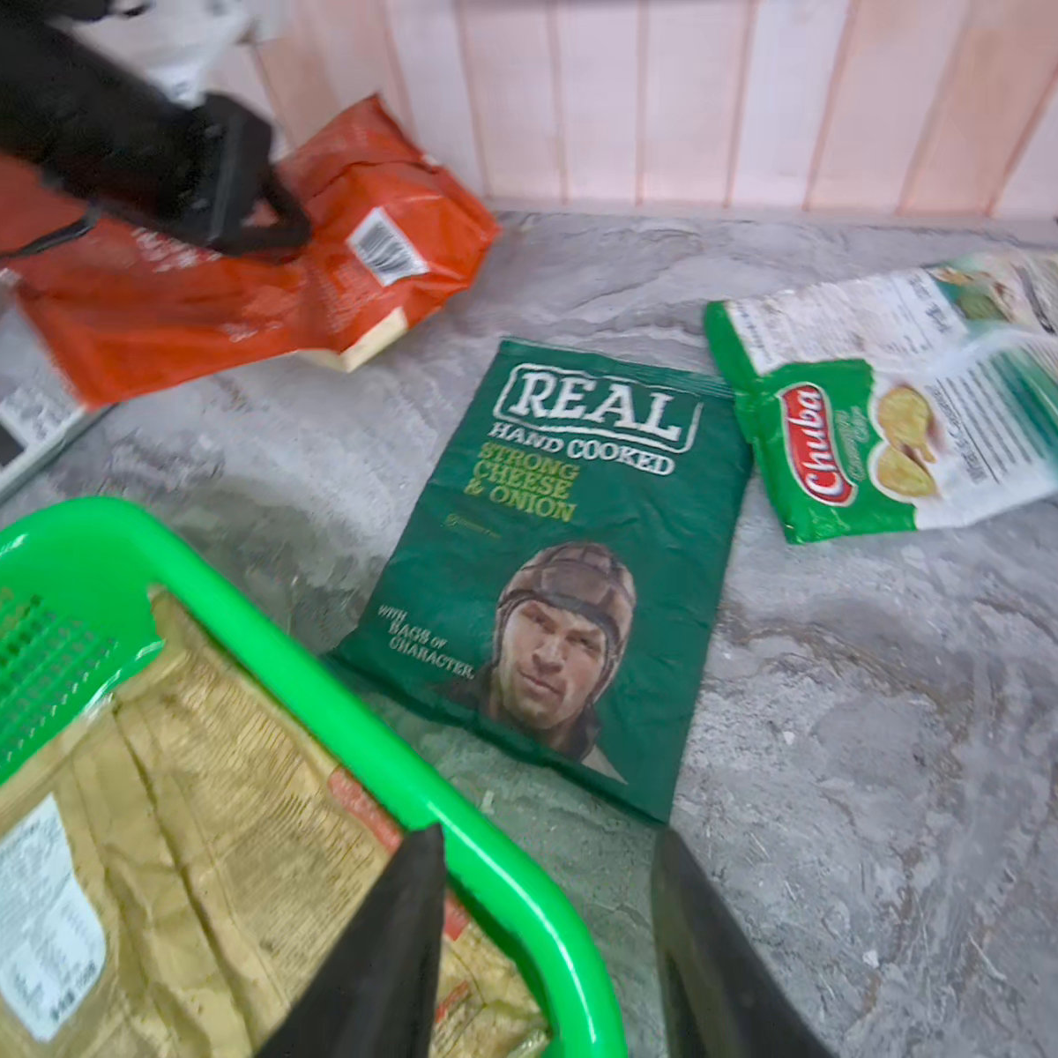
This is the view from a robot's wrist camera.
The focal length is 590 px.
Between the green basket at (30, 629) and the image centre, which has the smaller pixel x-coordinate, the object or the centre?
the object
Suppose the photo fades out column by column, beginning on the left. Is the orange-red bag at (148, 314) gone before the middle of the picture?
yes
